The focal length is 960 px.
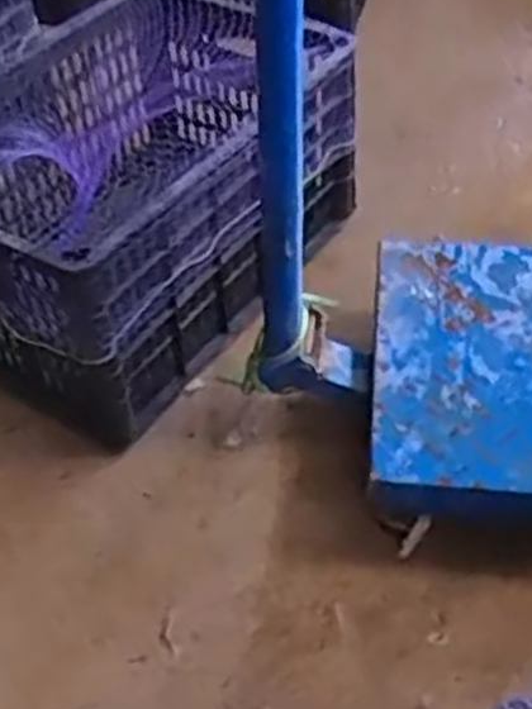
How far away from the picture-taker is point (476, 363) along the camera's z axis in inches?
34.17

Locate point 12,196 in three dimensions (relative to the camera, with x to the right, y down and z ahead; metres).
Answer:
(-0.277, -0.172, 1.032)

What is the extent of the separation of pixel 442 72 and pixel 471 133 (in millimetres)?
215

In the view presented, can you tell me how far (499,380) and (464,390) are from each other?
0.105ft

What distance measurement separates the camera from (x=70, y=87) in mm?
1058

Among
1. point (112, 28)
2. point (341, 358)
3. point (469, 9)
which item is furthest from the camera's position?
point (469, 9)

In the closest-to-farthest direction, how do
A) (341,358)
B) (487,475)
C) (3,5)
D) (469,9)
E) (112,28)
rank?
(487,475) → (341,358) → (112,28) → (3,5) → (469,9)

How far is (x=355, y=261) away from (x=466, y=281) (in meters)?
0.260

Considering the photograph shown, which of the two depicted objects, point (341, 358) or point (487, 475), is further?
point (341, 358)

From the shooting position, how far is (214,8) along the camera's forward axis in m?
1.050

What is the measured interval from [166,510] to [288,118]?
1.246 ft

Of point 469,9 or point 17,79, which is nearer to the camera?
point 17,79

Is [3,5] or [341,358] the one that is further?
[3,5]

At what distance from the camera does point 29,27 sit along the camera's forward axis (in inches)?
50.13

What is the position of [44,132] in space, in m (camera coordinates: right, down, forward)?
(-0.238, -0.239, 1.017)

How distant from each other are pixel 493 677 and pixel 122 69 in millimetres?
763

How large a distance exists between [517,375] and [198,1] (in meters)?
0.554

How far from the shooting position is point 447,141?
1275 millimetres

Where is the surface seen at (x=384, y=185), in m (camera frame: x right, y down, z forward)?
(0.150, -0.214, 1.209)

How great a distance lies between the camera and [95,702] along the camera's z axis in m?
0.760

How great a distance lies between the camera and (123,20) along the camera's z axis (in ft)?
3.593

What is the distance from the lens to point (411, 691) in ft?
2.503

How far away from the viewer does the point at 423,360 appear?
87.5cm
